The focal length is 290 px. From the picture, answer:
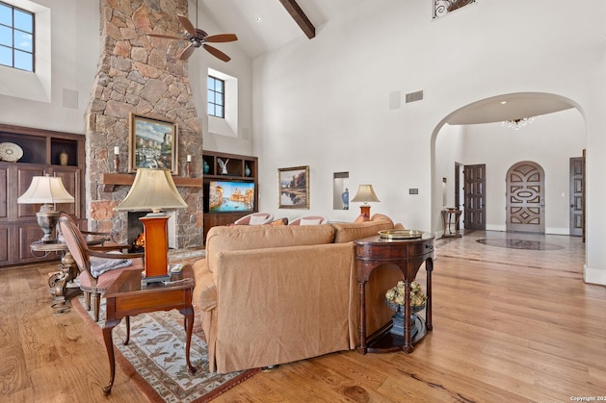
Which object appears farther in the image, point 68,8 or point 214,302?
point 68,8

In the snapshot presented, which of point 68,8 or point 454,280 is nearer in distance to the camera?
point 454,280

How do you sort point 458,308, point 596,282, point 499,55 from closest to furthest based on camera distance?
point 458,308
point 596,282
point 499,55

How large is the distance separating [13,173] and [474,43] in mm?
8226

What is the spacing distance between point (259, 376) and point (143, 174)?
1.52m

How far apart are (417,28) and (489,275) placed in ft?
15.9

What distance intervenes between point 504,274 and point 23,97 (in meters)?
8.41

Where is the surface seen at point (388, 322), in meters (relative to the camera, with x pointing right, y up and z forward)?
(0.75, -1.06, 2.53)

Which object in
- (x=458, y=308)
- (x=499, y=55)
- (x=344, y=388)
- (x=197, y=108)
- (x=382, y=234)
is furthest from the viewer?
(x=197, y=108)

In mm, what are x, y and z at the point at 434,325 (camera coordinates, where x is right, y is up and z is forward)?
(1203, -1142, 2657)

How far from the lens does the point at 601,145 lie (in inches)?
156

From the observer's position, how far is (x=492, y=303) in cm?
319

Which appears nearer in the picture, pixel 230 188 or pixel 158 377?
pixel 158 377

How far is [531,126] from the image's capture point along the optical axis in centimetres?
944

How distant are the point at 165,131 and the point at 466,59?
620cm

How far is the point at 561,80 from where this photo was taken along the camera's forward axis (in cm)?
430

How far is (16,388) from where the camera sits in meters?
1.76

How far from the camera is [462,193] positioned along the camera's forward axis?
35.3 ft

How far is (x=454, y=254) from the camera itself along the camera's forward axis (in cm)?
585

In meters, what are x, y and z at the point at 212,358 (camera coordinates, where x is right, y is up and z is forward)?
(-0.58, -1.01, 1.85)

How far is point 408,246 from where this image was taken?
2112 millimetres

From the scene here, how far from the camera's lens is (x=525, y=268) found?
15.3 feet

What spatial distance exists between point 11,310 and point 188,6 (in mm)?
7265
